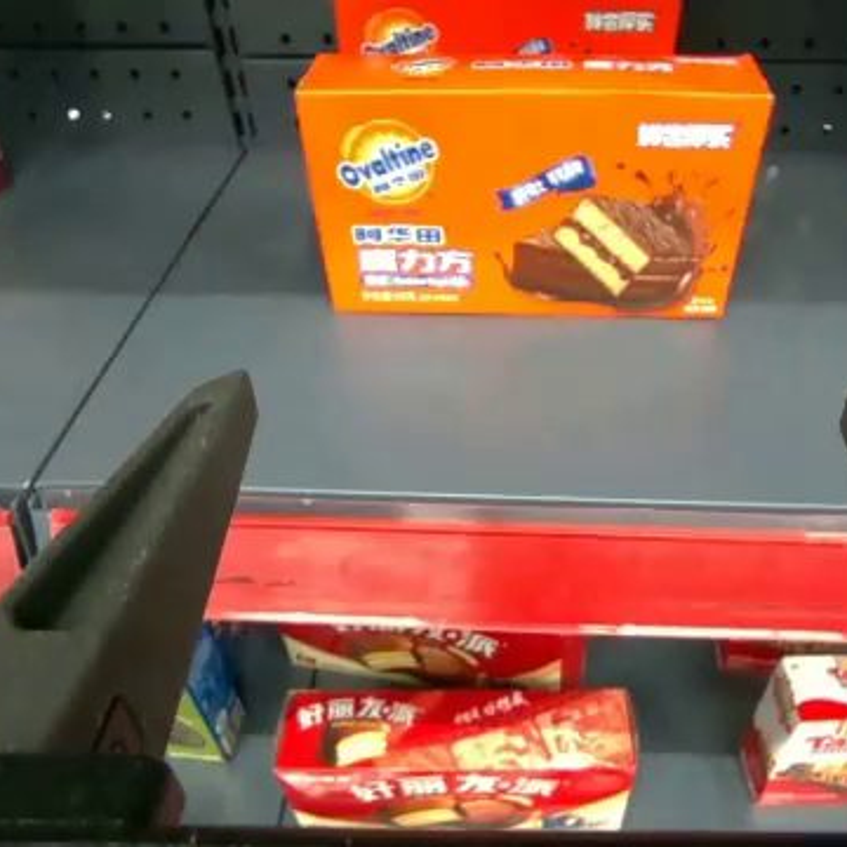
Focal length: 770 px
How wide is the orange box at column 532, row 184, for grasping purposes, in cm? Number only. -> 10.6
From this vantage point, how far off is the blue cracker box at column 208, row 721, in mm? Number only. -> 572
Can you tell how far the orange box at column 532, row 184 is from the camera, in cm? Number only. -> 31.6
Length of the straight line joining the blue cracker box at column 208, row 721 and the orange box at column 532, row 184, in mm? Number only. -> 473
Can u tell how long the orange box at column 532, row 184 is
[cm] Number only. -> 18.1
